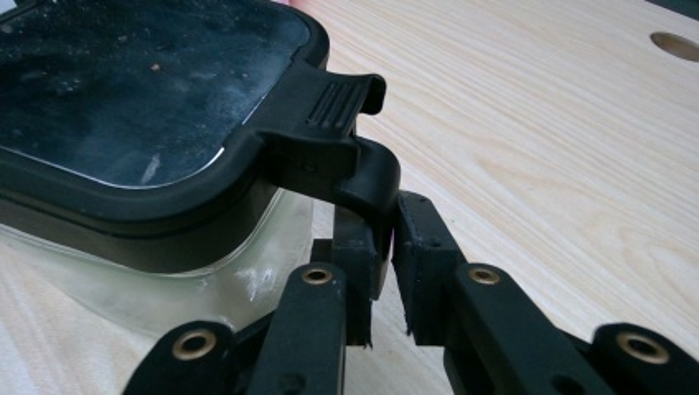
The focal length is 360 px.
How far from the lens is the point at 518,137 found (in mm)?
213

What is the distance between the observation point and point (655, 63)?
29.4 centimetres

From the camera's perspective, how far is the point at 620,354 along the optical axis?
53mm

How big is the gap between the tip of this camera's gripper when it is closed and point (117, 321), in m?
0.10

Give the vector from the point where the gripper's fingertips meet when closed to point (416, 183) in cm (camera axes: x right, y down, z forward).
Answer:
(2.5, -1.3, 6.9)

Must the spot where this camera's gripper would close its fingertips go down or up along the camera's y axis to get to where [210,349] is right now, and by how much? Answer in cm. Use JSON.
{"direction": "down", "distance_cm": 1.7}

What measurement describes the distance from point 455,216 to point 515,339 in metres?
0.12

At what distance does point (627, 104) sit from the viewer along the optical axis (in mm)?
250

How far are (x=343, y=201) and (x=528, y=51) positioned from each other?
270 millimetres

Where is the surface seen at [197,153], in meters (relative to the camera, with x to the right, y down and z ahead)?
(-0.030, -0.008, 0.070)

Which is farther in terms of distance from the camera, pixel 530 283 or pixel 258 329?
pixel 530 283

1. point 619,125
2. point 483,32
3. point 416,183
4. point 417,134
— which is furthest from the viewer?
point 483,32

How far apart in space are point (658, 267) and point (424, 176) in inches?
4.59

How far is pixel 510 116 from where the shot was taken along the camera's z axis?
0.23 metres

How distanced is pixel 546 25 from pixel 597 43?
44mm

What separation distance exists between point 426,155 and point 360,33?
0.413ft

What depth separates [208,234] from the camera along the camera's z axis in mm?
69

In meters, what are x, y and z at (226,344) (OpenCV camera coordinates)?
(-0.019, 0.023, 0.055)

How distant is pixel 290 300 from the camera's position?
0.06 metres

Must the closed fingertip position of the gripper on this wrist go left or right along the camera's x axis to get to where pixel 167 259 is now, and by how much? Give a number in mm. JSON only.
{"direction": "left", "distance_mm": 44}

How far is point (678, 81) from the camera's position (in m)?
0.28

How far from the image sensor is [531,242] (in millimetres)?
167

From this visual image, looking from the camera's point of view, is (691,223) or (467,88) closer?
(691,223)

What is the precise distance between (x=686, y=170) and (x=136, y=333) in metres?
0.30

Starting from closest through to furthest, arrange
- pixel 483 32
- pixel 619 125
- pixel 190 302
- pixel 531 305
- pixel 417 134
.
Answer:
pixel 531 305, pixel 190 302, pixel 417 134, pixel 619 125, pixel 483 32

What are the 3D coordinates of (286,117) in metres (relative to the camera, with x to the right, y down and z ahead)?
(-0.014, -0.017, 0.078)

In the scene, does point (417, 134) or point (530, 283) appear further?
point (417, 134)
